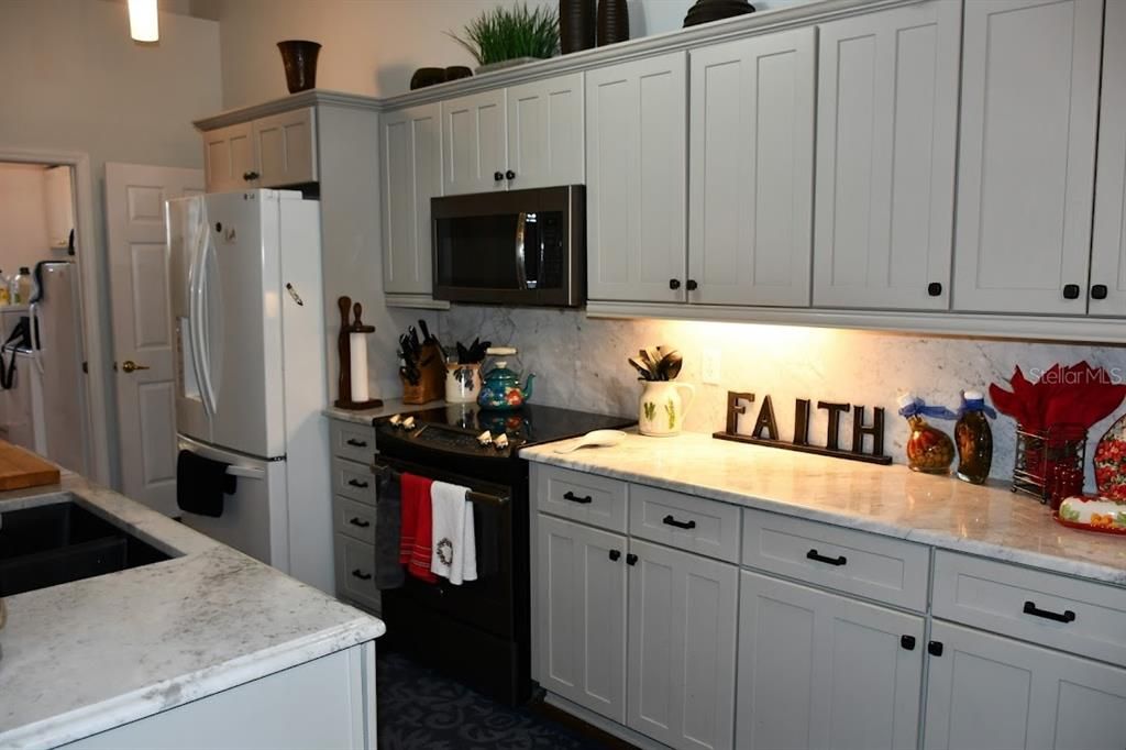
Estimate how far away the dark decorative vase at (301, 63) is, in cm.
393.8
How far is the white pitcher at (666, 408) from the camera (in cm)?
313.9
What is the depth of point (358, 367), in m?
3.795
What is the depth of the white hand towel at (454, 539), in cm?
302.0
